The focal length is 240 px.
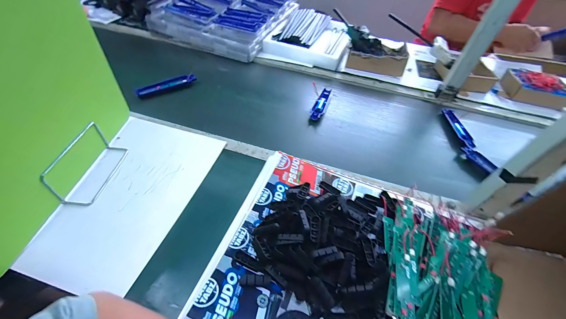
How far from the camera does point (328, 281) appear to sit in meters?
0.38

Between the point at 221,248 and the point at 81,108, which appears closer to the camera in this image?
the point at 221,248

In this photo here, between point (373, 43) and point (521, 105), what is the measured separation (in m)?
0.51

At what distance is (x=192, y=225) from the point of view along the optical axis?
44.6 centimetres

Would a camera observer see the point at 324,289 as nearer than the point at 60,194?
Yes

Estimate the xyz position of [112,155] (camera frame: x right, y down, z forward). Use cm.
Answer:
(-37.0, -0.8, 53.0)

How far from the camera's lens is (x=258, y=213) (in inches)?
18.17

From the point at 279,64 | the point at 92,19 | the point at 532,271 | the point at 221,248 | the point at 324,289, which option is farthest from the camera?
the point at 92,19

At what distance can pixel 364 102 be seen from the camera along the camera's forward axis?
768 mm

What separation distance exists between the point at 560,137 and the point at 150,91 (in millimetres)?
855

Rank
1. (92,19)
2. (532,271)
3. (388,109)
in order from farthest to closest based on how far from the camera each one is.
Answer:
(92,19) > (388,109) > (532,271)

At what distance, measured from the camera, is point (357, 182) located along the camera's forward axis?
529 millimetres

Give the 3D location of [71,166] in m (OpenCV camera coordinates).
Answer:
(-0.391, 0.014, 0.451)

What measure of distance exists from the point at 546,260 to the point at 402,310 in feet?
1.18

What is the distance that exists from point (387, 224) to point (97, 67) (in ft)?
2.10

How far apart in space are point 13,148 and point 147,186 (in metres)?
0.22

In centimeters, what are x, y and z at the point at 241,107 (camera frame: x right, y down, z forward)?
(-13.2, -16.5, 77.4)

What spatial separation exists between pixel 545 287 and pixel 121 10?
1542 mm

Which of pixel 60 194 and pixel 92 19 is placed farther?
pixel 92 19

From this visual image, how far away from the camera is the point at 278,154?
55.1 centimetres

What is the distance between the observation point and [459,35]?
3.467ft

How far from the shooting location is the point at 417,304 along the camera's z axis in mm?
360

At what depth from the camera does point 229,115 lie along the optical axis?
0.77 metres
